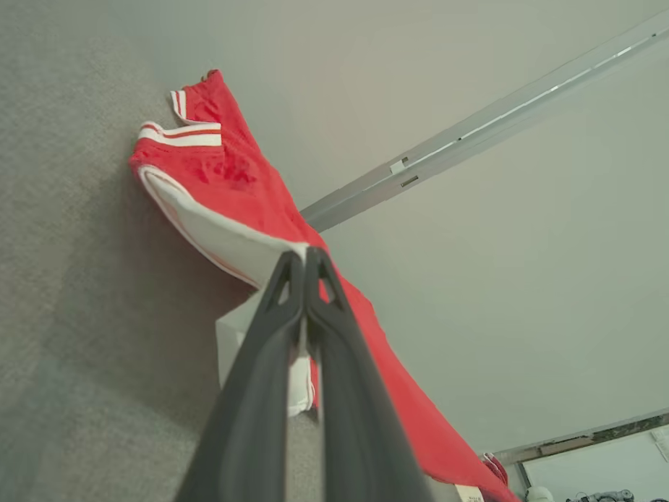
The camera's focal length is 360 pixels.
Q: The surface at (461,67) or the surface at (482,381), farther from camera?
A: the surface at (482,381)
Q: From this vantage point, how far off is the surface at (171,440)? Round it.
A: 15 centimetres
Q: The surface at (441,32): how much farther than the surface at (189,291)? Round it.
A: 36 centimetres
